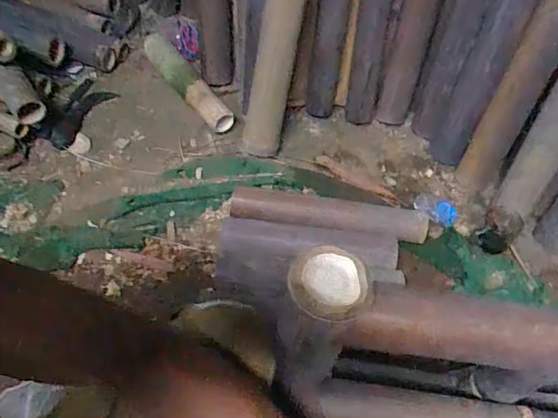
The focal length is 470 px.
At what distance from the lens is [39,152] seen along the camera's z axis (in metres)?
1.006

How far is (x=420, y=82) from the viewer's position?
1.121 m

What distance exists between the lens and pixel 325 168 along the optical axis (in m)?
1.045

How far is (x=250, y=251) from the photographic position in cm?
88.7

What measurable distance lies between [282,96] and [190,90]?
0.766 feet

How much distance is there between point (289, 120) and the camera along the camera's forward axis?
117.1 centimetres

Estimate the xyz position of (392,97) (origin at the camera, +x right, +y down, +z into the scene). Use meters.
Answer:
(0.280, -0.274, 1.158)

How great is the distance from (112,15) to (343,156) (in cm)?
72.9

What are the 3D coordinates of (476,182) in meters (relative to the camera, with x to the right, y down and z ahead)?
(0.447, -0.059, 1.066)

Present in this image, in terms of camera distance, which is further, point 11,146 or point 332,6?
point 332,6

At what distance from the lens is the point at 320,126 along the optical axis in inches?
46.25

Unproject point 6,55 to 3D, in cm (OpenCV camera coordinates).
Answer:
(-53.0, -30.0, 91.7)

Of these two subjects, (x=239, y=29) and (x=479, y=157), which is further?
(x=239, y=29)

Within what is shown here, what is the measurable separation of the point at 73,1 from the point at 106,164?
0.481 meters

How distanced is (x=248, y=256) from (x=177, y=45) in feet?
2.062

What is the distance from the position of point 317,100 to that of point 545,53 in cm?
49.1

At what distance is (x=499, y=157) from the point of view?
103.5 centimetres

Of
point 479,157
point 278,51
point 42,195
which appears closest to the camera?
point 42,195

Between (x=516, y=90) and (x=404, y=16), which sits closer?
(x=516, y=90)

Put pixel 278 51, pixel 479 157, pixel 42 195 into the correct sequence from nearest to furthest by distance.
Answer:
pixel 42 195
pixel 479 157
pixel 278 51

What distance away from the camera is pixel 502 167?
1032 millimetres

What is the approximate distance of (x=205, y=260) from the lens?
2.965 ft

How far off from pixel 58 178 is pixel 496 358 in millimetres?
884
